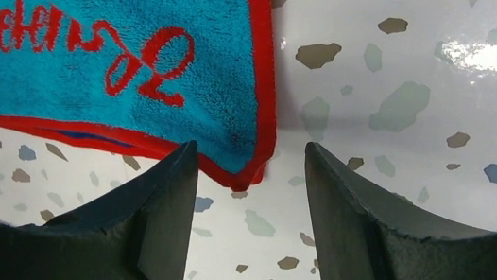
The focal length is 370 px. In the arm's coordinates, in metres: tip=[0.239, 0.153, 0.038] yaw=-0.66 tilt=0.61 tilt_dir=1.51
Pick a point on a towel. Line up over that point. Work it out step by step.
Towel: at (109, 8)
Where the gripper would land: (270, 127)
Offset right in the image ≈ -0.078 m
Offset up in the image ≈ 0.051 m
Image right, in the arm's axes = (cos(yaw), sin(yaw)) = (cos(-0.66), sin(-0.66)) = (0.790, -0.613)
Image up, in the arm's axes = (-sin(yaw), cos(yaw)) = (0.613, 0.790)
Move = offset right · image right + offset up · image up = -0.078 · (0.790, -0.613) + 0.051 · (0.613, 0.790) = (-0.030, 0.088) m
Goal = tip + move = (0.239, 0.153) + (-0.030, 0.088) = (0.209, 0.241) m
Distance to move = √((-0.030)² + 0.088²) = 0.093 m
Lined up to begin with (within 0.02 m)? 0.093 ≥ 0.02, so no
